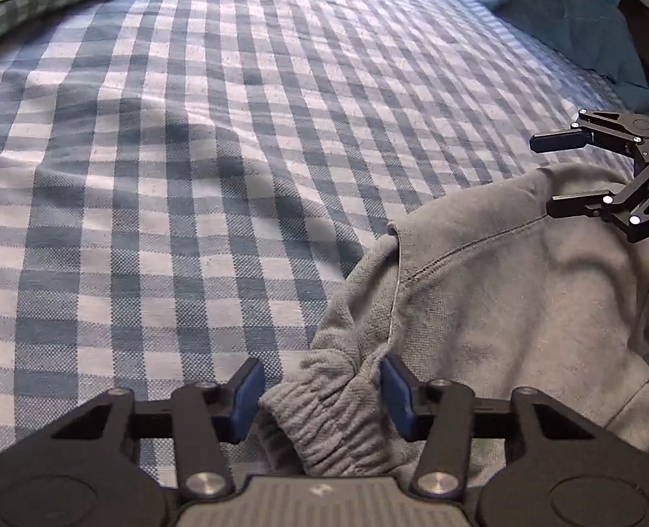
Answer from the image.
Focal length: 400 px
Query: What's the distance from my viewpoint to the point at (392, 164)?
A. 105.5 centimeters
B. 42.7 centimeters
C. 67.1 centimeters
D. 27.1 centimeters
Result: D
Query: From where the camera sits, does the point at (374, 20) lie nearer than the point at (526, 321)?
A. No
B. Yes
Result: A
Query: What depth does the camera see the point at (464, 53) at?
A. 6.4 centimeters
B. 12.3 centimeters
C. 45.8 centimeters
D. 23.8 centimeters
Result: C
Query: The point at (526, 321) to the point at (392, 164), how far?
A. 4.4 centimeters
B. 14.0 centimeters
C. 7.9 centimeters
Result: B
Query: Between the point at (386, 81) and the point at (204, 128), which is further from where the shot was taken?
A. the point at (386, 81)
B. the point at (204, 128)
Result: A
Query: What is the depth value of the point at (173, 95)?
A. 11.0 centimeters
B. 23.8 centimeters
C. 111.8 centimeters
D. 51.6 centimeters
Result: B
